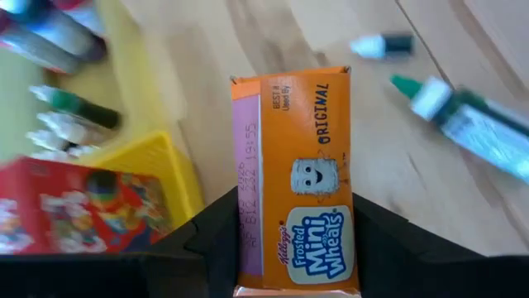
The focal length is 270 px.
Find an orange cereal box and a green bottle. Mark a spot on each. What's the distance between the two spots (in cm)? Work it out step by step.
Orange cereal box: at (291, 106), depth ≈ 8.1 cm
Green bottle: at (474, 121), depth ≈ 17.7 cm
Offset across the image ≈ 13.2 cm
Depth offset = 17.7 − 8.1 = 9.6 cm
Straight-line distance = √(offset across the image² + depth offset²) = √(13.2² + 9.6²) = 16.3 cm
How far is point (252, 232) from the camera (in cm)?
8.2
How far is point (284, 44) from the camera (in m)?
0.254
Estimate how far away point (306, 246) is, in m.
0.079
